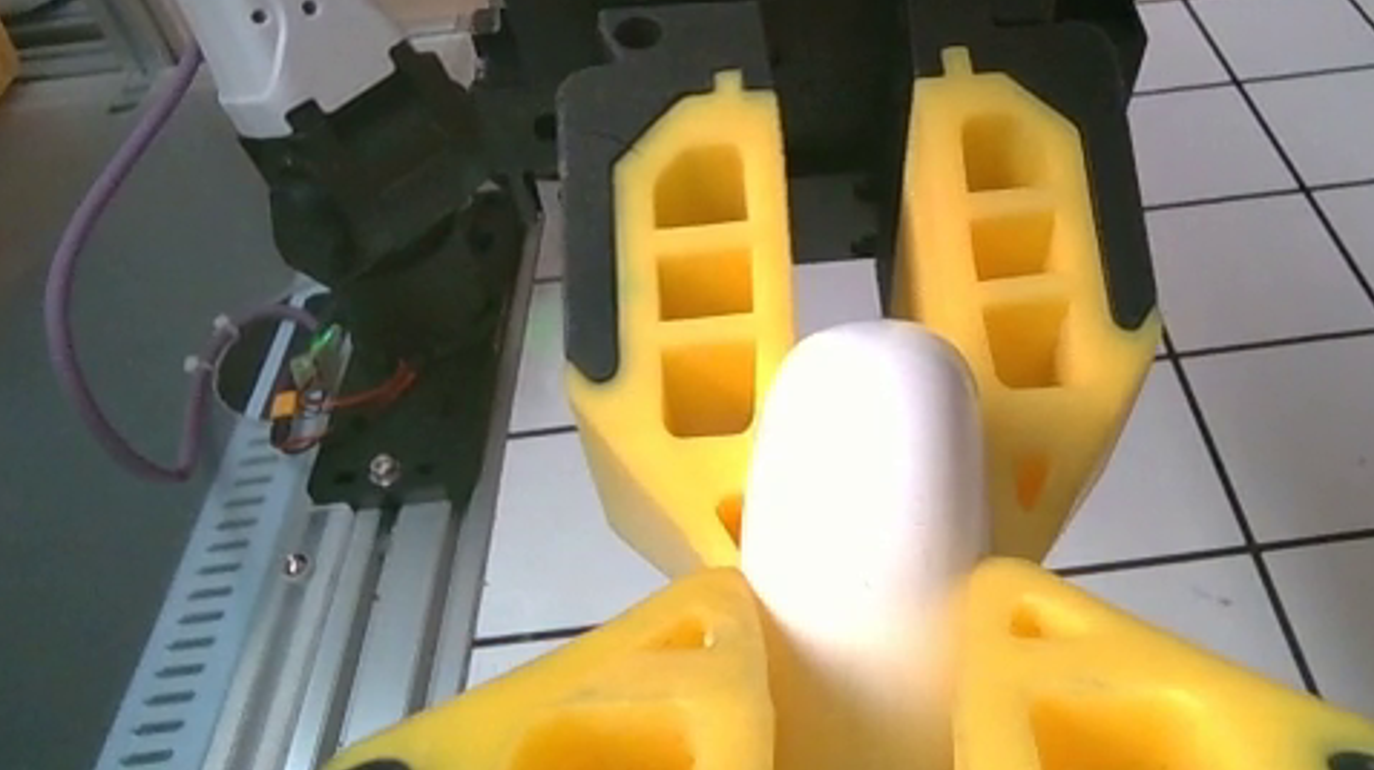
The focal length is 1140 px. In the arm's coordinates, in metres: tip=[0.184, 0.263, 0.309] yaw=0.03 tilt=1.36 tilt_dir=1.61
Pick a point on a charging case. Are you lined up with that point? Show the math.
Charging case: at (863, 509)
Going straight down, the gripper lands at: (857, 637)
Offset right in the picture ≈ 0.001 m
Offset up in the picture ≈ 0.003 m
Picture right, in the arm's axes = (cos(yaw), sin(yaw)) = (cos(0.03), sin(0.03)) = (1.000, 0.030)
Picture up, in the arm's axes = (-sin(yaw), cos(yaw)) = (-0.030, 1.000)
Move = offset right * picture right + offset up * picture up = 0.001 * (1.000, 0.030) + 0.003 * (-0.030, 1.000) = (0.001, 0.003) m
Goal = tip + move = (0.184, 0.263) + (0.001, 0.003) = (0.185, 0.266) m
Length of the move = sqrt(0.001^2 + 0.003^2) = 0.003 m
Lined up (within 0.02 m)? 0.003 < 0.02, so yes
